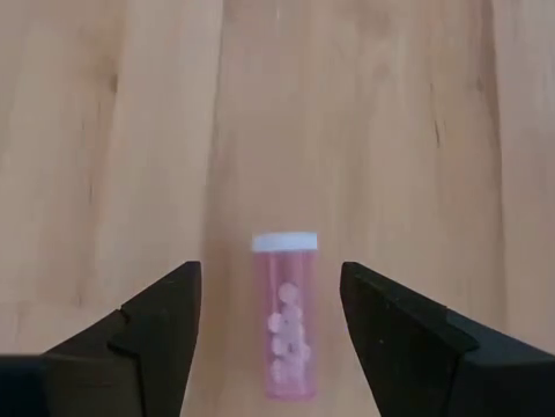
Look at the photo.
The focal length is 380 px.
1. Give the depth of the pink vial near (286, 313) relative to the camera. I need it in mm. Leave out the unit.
162
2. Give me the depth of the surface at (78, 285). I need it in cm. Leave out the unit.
15
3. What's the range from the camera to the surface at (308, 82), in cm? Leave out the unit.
18
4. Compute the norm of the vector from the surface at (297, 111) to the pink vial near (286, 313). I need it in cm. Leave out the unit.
9
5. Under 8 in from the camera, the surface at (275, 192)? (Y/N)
Y
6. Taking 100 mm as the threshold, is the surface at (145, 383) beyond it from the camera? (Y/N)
N
